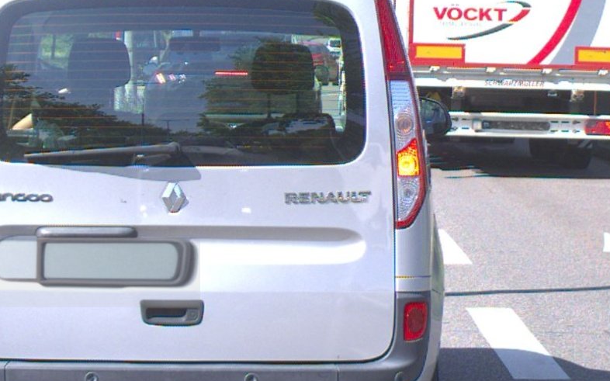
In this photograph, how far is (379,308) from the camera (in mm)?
8121

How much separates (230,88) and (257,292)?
67cm

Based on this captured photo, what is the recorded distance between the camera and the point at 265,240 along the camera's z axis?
8.07m

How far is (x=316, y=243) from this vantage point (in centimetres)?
810

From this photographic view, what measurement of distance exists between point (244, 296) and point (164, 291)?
0.24 meters

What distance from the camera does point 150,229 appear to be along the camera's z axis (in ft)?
26.5

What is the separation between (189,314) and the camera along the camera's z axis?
8079mm

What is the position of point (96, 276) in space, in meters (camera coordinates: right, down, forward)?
(-0.64, 0.26, 8.21)

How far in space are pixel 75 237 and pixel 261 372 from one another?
697mm

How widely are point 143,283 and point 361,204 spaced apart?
71 cm

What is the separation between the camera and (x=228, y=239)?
809 centimetres

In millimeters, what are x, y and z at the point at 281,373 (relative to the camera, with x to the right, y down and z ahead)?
(-73, 551, 8094)

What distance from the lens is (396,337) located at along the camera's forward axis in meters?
8.10

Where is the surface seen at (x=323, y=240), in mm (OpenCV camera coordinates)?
(56, 151, 8083)

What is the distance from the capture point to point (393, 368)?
26.7 ft

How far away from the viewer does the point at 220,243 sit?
26.6 ft
